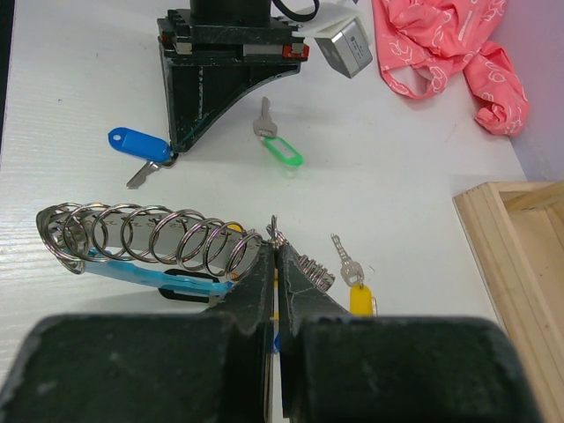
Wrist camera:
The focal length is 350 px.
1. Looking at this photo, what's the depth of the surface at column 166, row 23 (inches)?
9.2 inches.
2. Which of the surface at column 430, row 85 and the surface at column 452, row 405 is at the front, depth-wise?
The surface at column 452, row 405.
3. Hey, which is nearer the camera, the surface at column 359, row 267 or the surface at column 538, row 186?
The surface at column 359, row 267.
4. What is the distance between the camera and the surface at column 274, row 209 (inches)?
12.6 inches.
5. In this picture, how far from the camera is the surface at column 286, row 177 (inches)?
13.4 inches.
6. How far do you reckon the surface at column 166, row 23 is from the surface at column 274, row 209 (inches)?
6.7 inches.
